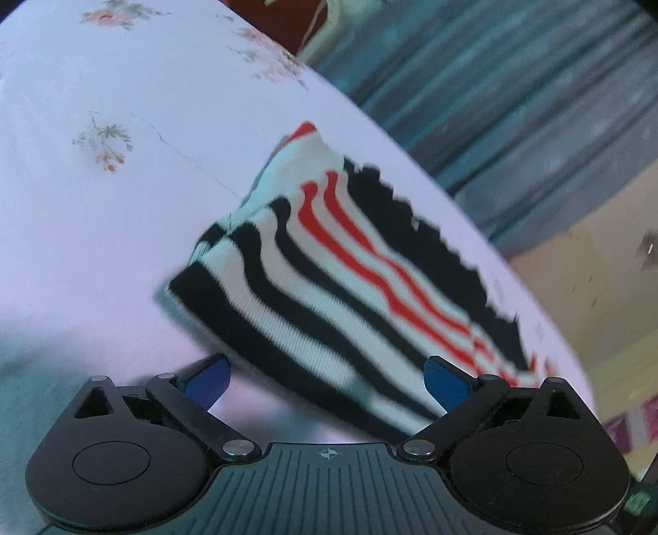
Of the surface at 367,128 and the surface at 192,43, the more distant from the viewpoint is the surface at 367,128.
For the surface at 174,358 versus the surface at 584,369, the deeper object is the surface at 584,369.
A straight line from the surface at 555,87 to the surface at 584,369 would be 2589 millimeters long.
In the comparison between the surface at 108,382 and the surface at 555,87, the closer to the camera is the surface at 108,382.
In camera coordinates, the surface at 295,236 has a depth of 196 millimeters.
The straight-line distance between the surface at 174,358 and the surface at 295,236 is 110 millimeters.
